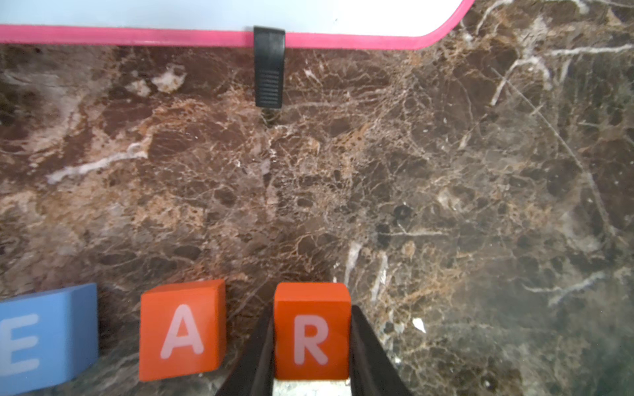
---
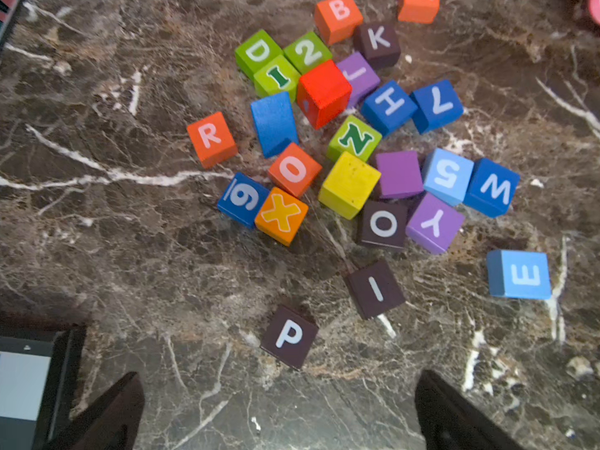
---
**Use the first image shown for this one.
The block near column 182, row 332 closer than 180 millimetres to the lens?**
yes

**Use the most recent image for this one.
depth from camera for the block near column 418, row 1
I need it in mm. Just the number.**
243

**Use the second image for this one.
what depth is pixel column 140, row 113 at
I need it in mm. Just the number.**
226

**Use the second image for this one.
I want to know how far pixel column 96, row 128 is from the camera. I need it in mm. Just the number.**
221

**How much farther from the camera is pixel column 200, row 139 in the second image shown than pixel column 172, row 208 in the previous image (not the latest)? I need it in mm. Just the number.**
100

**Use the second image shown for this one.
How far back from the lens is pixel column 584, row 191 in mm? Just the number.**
233

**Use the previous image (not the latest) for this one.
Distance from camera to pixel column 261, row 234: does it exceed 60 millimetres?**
yes

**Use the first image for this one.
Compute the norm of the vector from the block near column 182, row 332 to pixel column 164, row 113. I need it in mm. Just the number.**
96

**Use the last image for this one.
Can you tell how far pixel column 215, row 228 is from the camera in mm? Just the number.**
210

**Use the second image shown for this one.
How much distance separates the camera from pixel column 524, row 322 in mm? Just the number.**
210

